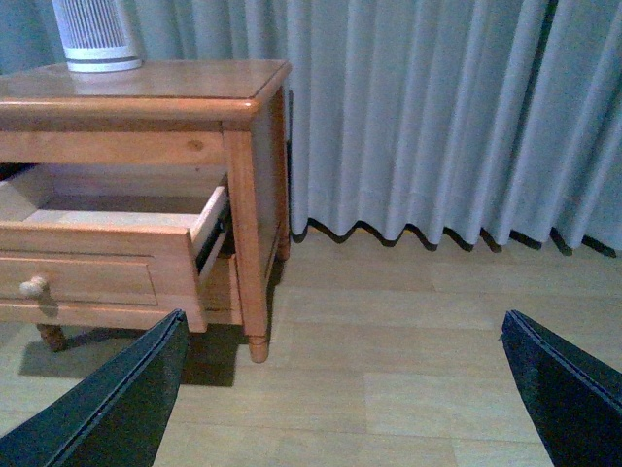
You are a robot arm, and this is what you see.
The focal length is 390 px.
[request] Does reaching the open drawer at [97, 277] mean moving the hand left or right?
[reply] Should be left.
[request] If we only count the gripper's forward direction, how far is the open drawer at [97, 277] from the fingertips? No need to be exact.
[reply] Estimated 269 mm.
